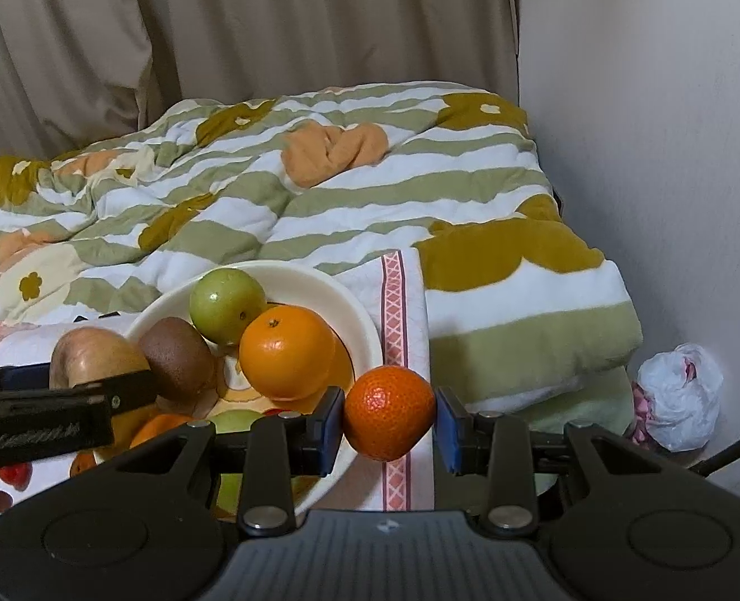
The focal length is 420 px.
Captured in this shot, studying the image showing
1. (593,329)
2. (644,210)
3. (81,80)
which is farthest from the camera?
(81,80)

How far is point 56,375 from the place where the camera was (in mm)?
191

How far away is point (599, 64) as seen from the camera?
61.4cm

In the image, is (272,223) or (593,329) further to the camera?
(272,223)

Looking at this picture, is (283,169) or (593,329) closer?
(593,329)

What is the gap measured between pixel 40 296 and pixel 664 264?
1.178 meters

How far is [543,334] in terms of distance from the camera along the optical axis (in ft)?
1.272

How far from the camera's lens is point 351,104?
3.297ft

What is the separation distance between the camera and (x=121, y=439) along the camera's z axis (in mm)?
194

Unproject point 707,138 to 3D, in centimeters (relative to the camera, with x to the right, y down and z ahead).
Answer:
(44.8, -21.8, 39.1)

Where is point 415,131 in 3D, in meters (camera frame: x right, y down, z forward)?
(0.094, -0.359, 0.834)

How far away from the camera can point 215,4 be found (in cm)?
99.1

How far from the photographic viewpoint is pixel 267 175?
731mm

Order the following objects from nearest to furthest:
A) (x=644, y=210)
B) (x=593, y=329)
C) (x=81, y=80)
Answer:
(x=593, y=329) < (x=644, y=210) < (x=81, y=80)

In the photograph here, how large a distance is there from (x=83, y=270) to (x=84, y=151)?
70.7cm

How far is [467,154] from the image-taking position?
0.738 metres

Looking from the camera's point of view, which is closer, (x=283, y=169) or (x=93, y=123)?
(x=283, y=169)

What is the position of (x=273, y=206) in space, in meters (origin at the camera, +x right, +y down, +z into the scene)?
(-0.174, -0.168, 0.723)

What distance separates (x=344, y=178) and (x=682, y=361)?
2.178 feet

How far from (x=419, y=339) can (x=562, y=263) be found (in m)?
0.227

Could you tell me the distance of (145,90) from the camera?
1063 mm

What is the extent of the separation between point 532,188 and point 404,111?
39.1cm

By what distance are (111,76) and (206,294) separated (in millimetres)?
1230
